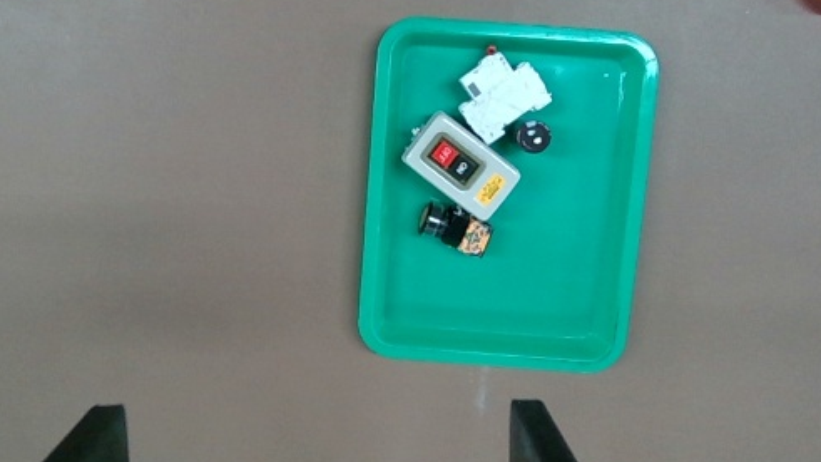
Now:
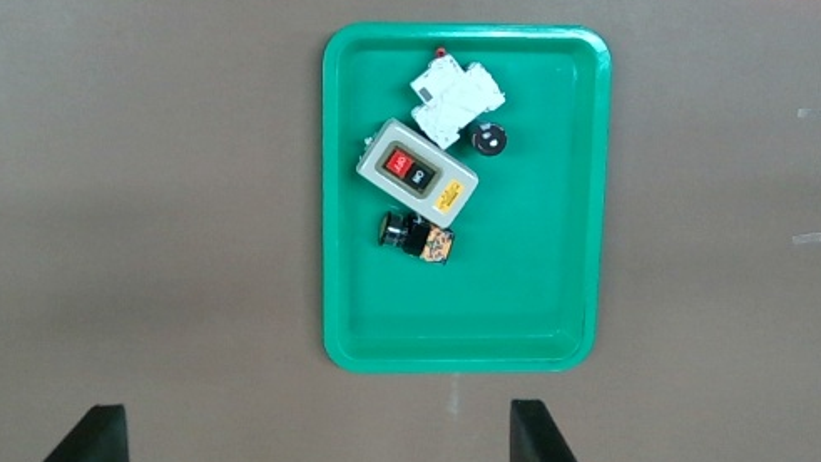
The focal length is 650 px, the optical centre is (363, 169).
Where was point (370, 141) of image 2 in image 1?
[417, 131]
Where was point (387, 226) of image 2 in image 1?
[427, 216]
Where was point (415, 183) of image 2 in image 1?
[458, 174]
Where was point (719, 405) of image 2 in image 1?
[750, 423]
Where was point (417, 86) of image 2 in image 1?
[466, 81]
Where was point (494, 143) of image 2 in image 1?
[538, 140]
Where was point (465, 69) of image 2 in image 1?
[514, 68]
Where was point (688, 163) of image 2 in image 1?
[730, 175]
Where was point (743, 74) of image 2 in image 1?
[791, 91]
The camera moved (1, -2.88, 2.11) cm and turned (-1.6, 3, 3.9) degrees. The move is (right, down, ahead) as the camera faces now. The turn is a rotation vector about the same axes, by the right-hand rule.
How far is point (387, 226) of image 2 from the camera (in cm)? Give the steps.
In image 1: (427, 216)
Lens distortion: small
Corrected for the turn = (427, 216) rotated by (1.6, -3, -3.9) degrees = (395, 194)
Parallax in y = 194 - 226 = -32 px
Pixels from centre = 194 - 169 = 25 px
Depth = (focal length * move down - pixels from centre * move ahead) / parallax = (650 * (-2.88) - 25 * 2.11) / (-32) = (-1872 - 52.75) / (-32) = -1924.75 / (-32) = 60.1 cm
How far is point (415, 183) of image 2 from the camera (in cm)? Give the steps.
In image 1: (458, 174)
Lens distortion: small
Corrected for the turn = (458, 174) rotated by (1.6, -3, -3.9) degrees = (423, 151)
Parallax in y = 151 - 183 = -32 px
Pixels from centre = 151 - 169 = -18 px
Depth = (focal length * move down - pixels from centre * move ahead) / parallax = (650 * (-2.88) - (-18) * 2.11) / (-32) = (-1872 - (-37.98)) / (-32) = -1834.02 / (-32) = 57.3 cm
